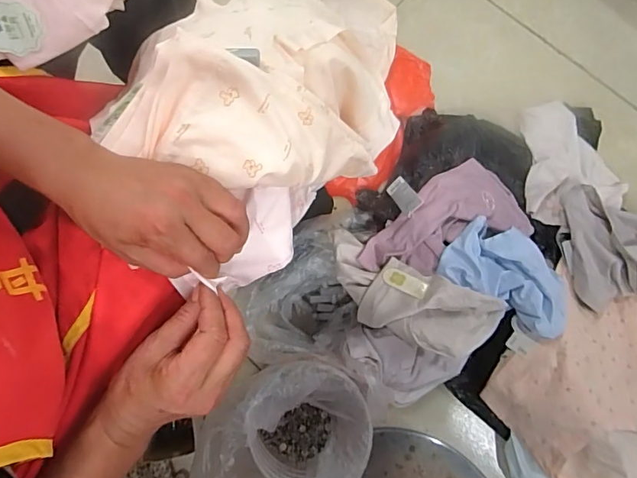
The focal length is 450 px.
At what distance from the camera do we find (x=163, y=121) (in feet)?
1.05

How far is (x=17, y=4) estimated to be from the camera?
1.250 feet

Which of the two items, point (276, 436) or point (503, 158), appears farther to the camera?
point (503, 158)

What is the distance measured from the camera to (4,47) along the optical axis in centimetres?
38.9

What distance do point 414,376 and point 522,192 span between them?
362 millimetres

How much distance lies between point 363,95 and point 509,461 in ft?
2.14

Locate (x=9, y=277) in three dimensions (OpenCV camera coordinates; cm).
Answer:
(-20.9, 2.6, 29.2)

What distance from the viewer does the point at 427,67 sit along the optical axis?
85.9 cm

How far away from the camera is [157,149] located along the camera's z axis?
329 millimetres

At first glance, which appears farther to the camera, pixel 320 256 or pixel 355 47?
pixel 320 256

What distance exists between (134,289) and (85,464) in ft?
0.41

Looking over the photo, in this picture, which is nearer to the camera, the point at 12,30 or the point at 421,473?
the point at 12,30

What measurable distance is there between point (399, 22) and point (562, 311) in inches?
23.92

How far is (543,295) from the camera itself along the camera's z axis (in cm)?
67.8

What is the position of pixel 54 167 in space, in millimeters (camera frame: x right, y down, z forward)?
(-176, -48, 285)

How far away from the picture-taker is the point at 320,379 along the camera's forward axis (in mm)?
603

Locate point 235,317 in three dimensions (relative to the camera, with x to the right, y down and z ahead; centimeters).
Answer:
(-6.2, 5.7, 33.2)

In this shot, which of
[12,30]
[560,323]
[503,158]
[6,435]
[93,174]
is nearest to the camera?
[6,435]

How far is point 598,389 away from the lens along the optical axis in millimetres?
689

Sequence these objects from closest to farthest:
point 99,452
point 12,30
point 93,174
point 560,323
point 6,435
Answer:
point 6,435, point 93,174, point 99,452, point 12,30, point 560,323

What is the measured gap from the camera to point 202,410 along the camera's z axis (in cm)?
31.2

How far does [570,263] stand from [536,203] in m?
0.10

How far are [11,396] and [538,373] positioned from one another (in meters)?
0.68
